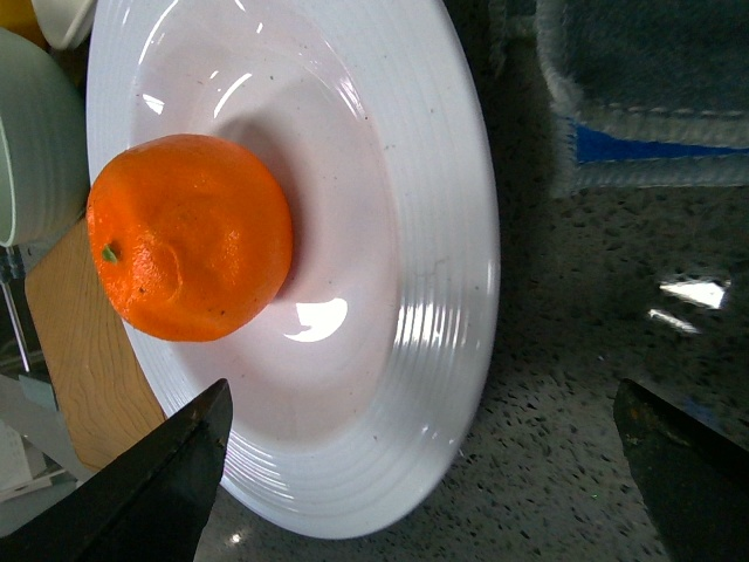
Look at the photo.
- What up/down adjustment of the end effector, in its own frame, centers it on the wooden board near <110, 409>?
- Shift 20.5 centimeters down.
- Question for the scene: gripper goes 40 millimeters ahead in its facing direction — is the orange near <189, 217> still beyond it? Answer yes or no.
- Yes
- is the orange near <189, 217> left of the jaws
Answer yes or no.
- Yes
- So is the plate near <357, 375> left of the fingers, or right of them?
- For the plate near <357, 375>, it's left.
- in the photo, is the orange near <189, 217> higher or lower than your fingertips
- In the photo, the orange near <189, 217> appears higher than the fingertips.
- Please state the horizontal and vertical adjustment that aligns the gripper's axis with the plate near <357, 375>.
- The gripper should go 1.4 centimeters left and 3.5 centimeters down.
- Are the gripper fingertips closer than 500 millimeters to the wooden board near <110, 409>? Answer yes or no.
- Yes
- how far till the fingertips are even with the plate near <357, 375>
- 4.6 centimeters along the approach axis.
